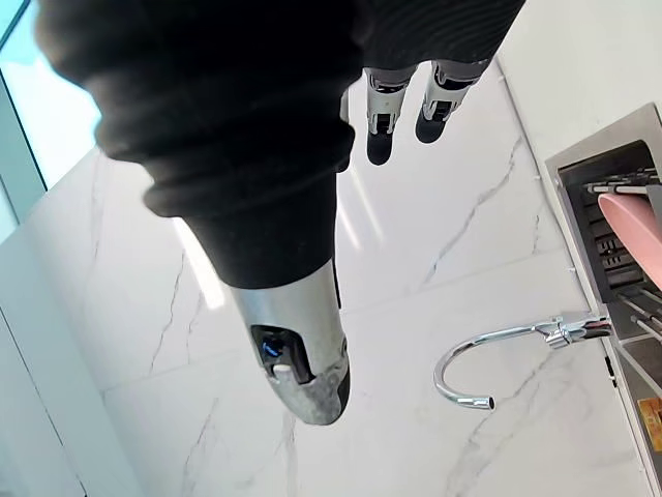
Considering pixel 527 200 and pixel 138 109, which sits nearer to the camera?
pixel 138 109

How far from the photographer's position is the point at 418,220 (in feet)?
2.33

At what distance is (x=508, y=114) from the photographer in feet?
2.02

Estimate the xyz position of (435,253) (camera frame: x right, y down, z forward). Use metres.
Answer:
(0.254, -0.016, 0.704)

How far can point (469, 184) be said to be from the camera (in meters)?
0.67

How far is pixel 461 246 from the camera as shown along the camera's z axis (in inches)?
26.89

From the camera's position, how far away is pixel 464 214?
0.68 m

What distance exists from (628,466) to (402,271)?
0.59 meters

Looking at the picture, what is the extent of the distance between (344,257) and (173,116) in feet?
2.42

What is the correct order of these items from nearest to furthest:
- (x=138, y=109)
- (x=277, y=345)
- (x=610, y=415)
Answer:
(x=138, y=109) → (x=277, y=345) → (x=610, y=415)

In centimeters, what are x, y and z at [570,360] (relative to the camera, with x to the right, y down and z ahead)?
(49.5, 20.3, 62.2)

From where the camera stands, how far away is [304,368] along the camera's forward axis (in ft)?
0.24

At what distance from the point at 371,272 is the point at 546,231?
1.200 ft

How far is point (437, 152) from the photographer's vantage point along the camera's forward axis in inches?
26.86

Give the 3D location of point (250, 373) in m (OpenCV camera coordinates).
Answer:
(-0.215, 0.333, 0.913)

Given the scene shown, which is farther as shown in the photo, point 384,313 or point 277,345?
point 384,313

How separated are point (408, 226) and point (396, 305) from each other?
0.19 metres

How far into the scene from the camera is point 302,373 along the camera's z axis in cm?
7.3

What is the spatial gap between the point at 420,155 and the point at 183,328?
34.12 inches

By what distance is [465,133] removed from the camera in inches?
25.75

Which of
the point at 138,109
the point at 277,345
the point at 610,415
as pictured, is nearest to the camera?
the point at 138,109

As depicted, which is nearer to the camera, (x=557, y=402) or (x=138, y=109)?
(x=138, y=109)

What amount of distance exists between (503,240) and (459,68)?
62.8cm
